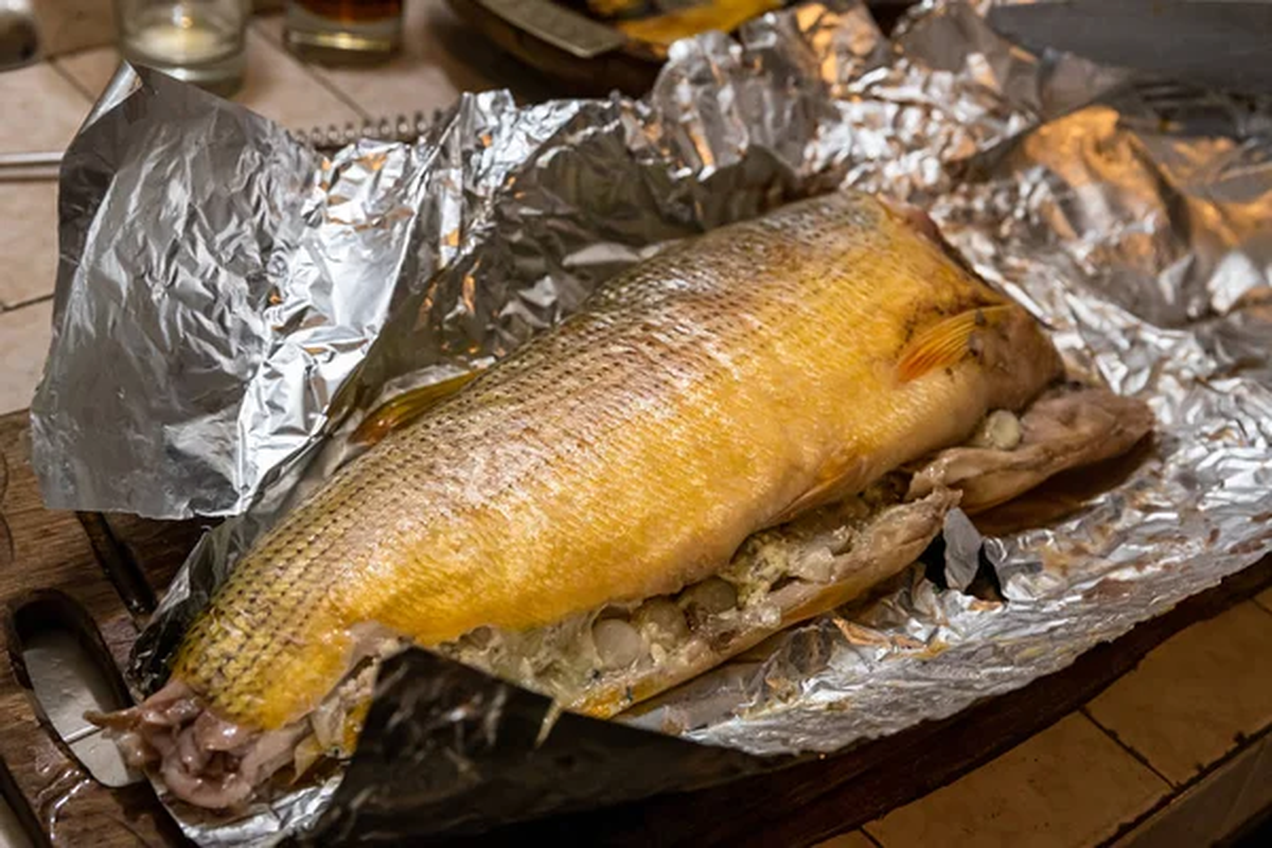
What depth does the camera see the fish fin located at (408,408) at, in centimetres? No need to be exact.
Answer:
about 89 cm
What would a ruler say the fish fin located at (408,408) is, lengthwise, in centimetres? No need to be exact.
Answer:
about 6 cm
